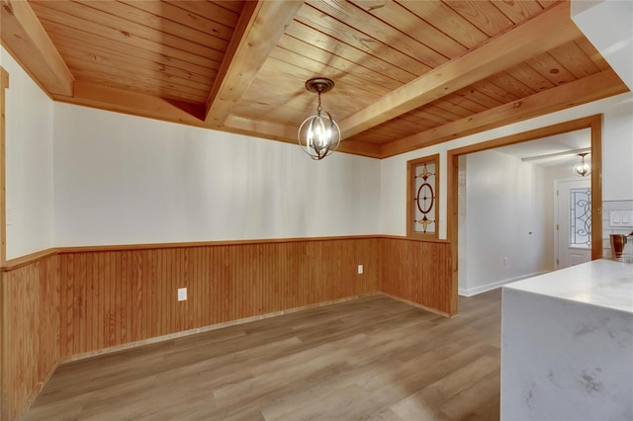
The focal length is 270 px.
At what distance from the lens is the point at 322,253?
3.61 metres

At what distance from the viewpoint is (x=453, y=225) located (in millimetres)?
3246

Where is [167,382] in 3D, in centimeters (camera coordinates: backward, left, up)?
(-194, 107, -124)

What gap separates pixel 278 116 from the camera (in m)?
2.95

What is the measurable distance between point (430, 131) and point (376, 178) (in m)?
1.05

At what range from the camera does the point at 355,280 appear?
3873 mm

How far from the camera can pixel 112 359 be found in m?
2.25

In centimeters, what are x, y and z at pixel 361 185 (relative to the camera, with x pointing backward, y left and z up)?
(-401, -67, 37)

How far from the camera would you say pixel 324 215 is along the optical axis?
366 cm

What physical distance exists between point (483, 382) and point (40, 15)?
3.59 meters

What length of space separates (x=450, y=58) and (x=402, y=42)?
42 cm

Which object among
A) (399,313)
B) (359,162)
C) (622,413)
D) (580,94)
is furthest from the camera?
(359,162)

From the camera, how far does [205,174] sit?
281cm

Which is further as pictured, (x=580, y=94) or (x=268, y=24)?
(x=580, y=94)

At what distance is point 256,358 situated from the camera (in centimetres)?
228

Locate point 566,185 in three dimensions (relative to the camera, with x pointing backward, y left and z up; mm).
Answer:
(-5391, -4984, 503)

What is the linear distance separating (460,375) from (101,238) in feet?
10.3

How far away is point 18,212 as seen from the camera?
5.41 feet

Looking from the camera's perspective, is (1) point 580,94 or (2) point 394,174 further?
(2) point 394,174

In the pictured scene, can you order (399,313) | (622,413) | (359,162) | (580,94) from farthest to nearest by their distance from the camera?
(359,162)
(399,313)
(580,94)
(622,413)

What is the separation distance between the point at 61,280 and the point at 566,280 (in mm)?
3341

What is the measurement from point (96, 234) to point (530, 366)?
3.04m

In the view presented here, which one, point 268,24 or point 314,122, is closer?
point 268,24
